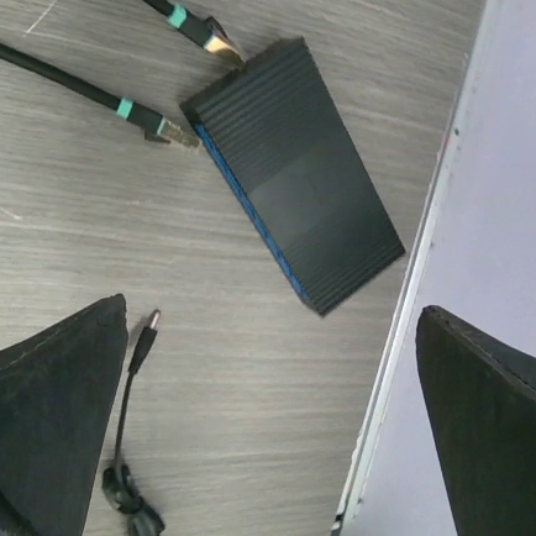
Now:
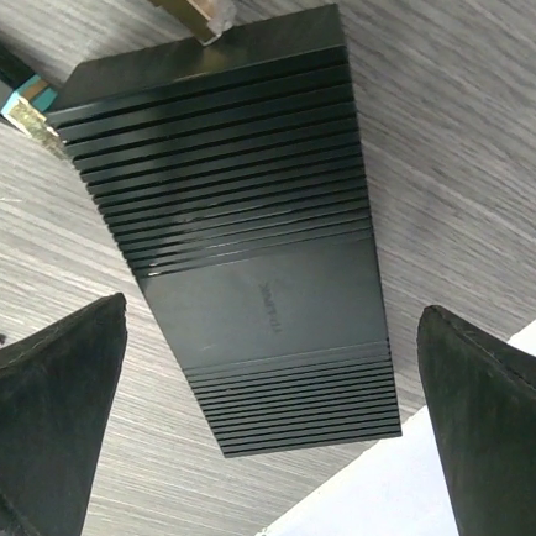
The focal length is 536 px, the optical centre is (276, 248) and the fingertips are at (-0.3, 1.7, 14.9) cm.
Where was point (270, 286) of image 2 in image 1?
[308, 174]
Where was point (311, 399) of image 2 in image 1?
[351, 246]
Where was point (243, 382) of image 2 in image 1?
[314, 247]
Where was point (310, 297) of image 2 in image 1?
[329, 172]
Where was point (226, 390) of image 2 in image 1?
[307, 258]
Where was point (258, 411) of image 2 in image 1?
[328, 268]
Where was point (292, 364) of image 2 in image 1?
[334, 223]
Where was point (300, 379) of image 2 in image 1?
[341, 233]
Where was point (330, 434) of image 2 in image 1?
[371, 269]
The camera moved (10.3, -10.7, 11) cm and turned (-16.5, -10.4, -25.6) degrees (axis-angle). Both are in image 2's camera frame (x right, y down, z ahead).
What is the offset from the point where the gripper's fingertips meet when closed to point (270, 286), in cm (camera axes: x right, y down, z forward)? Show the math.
In image 1: (308, 174)
Lens distortion: small
Without the rotation = (308, 174) rotated by (16.5, 10.4, 25.6) degrees = (481, 53)
Shift in y = 53 - 286 = -233 px
Pixels from centre = 53 - 248 = -195 px
Depth = (focal length * move down - pixels from centre * move ahead) / shift = (536 * (-10.7) - (-195) * 11) / (-233) = (-5735.2 - (-2145)) / (-233) = -3590.2 / (-233) = 15.4 cm
Right of the camera = (x - centre x) * depth / focal length = (270 - 276) * 15.4 / 536 = -0.2 cm
Down from the camera = (y - centre y) * depth / focal length = (286 - 248) * 15.4 / 536 = 1.1 cm
From the fingertips = (right, down, depth) - fingertips = (-0.2, 1.1, 15.4) - (-0.3, 1.7, 14.9) = (0.1, -0.6, 0.5) cm
If I closed now, would that point be between the fingertips? maybe
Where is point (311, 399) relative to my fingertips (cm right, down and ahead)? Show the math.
In image 1: (351, 246)
Lens distortion: small
Without the rotation = (351, 246) rotated by (16.5, 10.4, 25.6) degrees = (484, 147)
Shift in y = 147 - 399 = -252 px
Pixels from centre = 147 - 248 = -101 px
Depth = (focal length * move down - pixels from centre * move ahead) / shift = (536 * (-10.7) - (-101) * 11) / (-252) = (-5735.2 - (-1111)) / (-252) = -4624.2 / (-252) = 18.3 cm
Right of the camera = (x - centre x) * depth / focal length = (311 - 276) * 18.3 / 536 = 1.2 cm
Down from the camera = (y - centre y) * depth / focal length = (399 - 248) * 18.3 / 536 = 5.2 cm
From the fingertips = (right, down, depth) - fingertips = (1.2, 5.2, 18.3) - (-0.3, 1.7, 14.9) = (1.5, 3.5, 3.4) cm
If I closed now, would that point be between the fingertips? no
